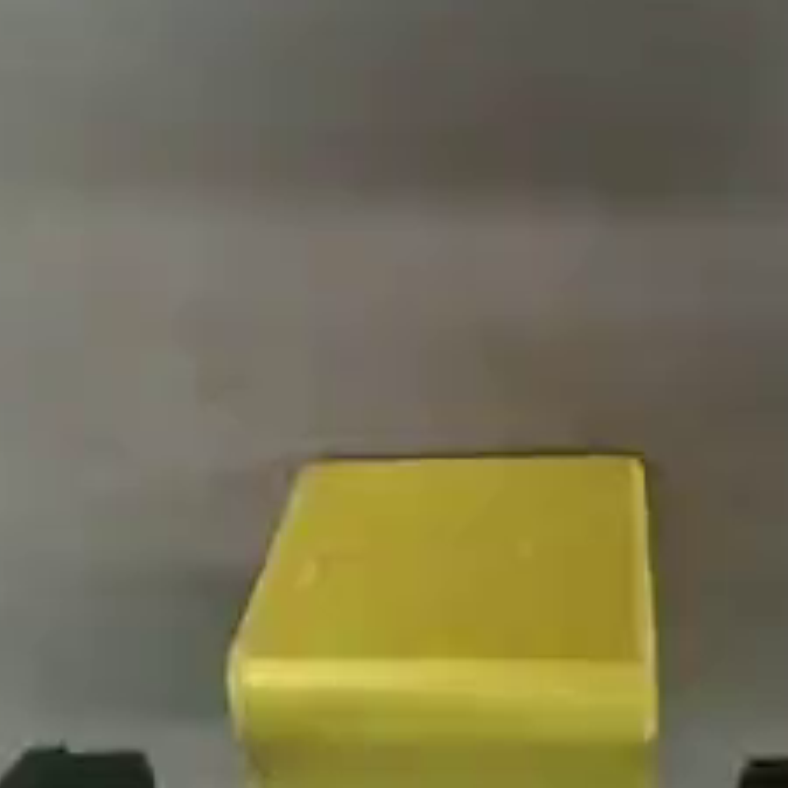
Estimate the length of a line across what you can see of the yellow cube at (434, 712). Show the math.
True span ≈ 4.8 cm
Edge pixels: (229, 712), (656, 712)
Span in the image = 656 - 229 = 427 px
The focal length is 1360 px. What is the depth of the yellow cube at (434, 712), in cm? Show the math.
Depth = focal length × true span / span in the image = 1360 × 4.8 / 427 = 15.3 cm
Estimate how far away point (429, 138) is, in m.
0.18
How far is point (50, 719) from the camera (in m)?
0.22
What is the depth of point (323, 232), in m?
0.18
